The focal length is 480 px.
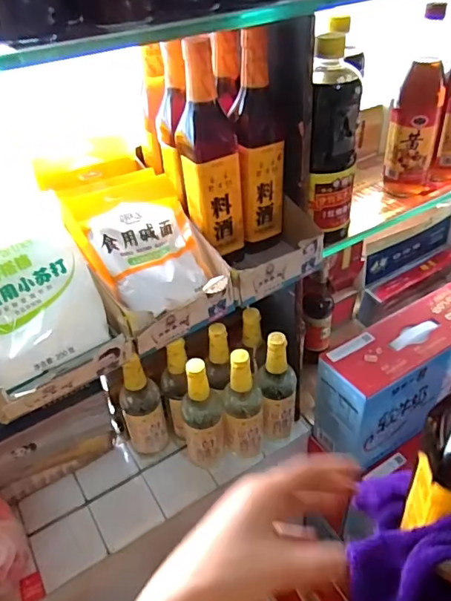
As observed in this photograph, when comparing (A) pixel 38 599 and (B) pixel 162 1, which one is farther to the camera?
(A) pixel 38 599

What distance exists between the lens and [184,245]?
558mm

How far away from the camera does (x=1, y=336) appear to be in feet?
1.52

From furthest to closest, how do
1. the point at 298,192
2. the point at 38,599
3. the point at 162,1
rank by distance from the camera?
the point at 38,599, the point at 298,192, the point at 162,1

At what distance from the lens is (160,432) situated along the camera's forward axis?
83.0cm

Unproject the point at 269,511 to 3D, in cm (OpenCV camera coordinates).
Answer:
(2.8, 13.3, 30.2)

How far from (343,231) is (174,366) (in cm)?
33.9

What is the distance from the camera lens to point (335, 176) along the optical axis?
59.5 centimetres

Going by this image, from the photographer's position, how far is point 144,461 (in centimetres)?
86.1

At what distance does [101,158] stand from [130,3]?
0.25 meters

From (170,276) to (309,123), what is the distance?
0.23m

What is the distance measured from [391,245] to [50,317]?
799 mm

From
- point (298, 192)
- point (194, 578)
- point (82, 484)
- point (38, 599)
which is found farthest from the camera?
point (82, 484)

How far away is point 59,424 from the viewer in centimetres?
78.1

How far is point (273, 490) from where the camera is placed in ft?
1.00

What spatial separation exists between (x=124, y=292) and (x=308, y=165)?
0.877 feet

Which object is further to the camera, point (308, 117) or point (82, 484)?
point (82, 484)

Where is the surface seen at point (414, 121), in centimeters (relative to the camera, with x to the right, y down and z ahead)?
(26.5, -25.1, 67.4)

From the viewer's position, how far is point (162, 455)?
86.6 centimetres

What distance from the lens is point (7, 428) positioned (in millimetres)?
719

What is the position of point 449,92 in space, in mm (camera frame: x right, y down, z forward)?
(325, -301, 696)

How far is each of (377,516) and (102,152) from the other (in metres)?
0.52

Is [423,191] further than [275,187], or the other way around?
[423,191]
